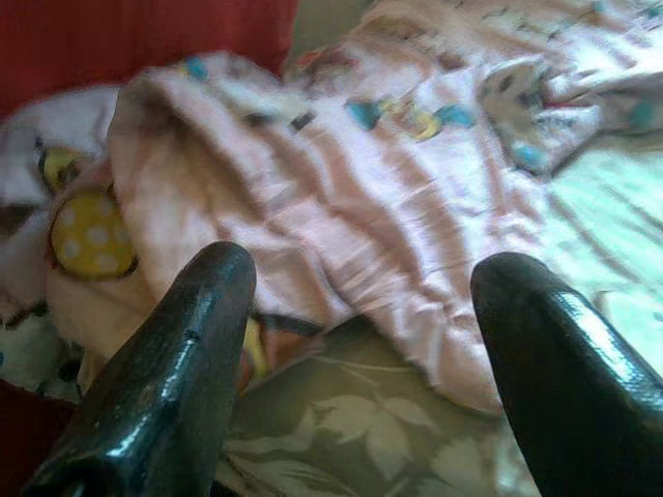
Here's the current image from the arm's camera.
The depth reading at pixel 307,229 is 29.8 centimetres.
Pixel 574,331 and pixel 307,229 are 24.1 centimetres apart.
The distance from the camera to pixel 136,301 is 26.9 centimetres.
